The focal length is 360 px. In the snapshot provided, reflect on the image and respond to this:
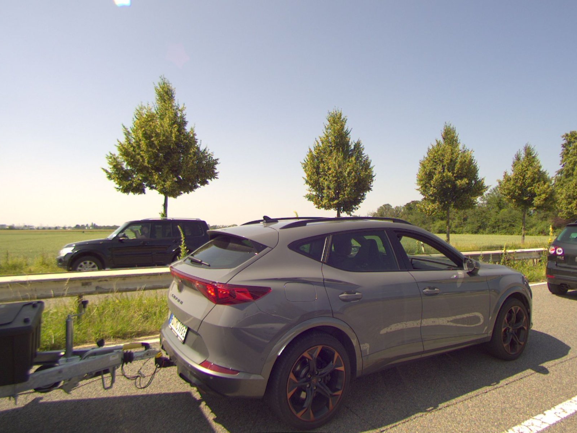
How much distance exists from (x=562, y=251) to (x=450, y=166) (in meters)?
25.7

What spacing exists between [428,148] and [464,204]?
5.77m

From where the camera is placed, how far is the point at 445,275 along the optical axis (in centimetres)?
341

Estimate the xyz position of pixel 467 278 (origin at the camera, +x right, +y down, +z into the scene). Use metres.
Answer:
(1.82, 0.61, 3.57)

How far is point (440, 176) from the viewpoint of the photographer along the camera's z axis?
30.6 m

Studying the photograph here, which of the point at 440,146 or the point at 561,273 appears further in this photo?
the point at 440,146

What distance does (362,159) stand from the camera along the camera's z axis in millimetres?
26043

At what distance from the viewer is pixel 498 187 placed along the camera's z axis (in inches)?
1529

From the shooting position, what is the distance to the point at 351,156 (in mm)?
24106

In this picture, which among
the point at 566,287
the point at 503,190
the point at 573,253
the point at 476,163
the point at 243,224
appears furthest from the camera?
the point at 503,190

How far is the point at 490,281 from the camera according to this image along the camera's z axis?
12.4 feet

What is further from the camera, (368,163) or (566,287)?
(368,163)

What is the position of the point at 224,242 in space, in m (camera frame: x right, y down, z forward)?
(-0.53, 0.21, 2.96)

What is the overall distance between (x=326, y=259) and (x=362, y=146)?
939 inches

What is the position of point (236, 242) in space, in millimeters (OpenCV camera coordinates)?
(-416, 198, 2848)

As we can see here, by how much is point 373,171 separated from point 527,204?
21.8m

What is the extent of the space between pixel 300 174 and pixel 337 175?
284cm

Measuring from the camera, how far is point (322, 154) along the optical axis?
1046 inches

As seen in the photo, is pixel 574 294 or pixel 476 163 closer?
pixel 574 294

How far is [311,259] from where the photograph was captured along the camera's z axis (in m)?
2.82

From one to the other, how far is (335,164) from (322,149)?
10.2 ft

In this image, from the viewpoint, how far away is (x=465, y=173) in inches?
1198

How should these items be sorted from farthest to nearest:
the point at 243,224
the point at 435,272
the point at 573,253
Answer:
the point at 573,253 > the point at 435,272 > the point at 243,224
